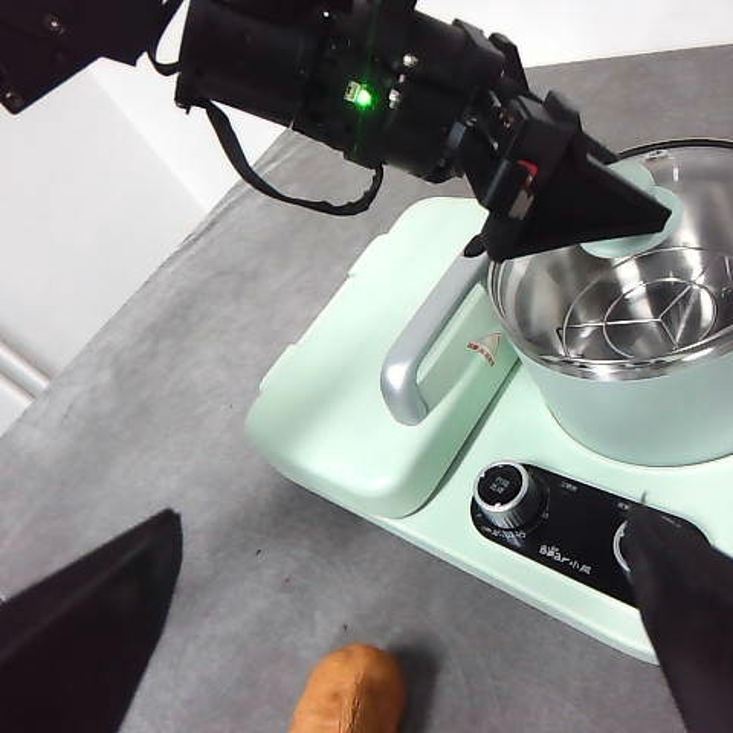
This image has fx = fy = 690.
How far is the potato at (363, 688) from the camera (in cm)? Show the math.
Real size ≈ 5.6 cm
Endpoints: (306, 688), (405, 688)
Apparent size = 405 - 306 = 99 px
Depth = focal length * real size / apparent size = 690 * 5.6 / 99 = 39.0 cm
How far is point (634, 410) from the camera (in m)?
0.332
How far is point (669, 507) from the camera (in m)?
0.351
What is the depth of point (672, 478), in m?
0.359
